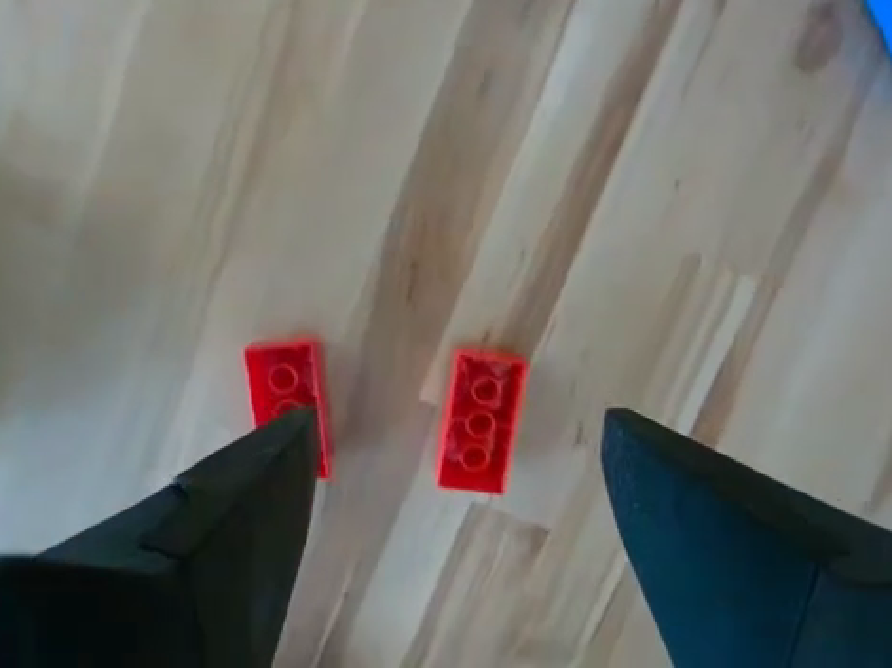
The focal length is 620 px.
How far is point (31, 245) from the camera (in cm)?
28.8
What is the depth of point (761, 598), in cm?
6.8
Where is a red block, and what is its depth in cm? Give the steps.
Position in the image: (490, 372)
Endpoints: (469, 489), (491, 354)
Size in pixels = sqrt((491 - 469)^2 + (489 - 354)^2) = 137 px
True size ≈ 6.5 cm
Depth = focal length * true size / size in pixels = 620 * 6.5 / 137 = 29.4 cm
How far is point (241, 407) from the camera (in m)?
0.302
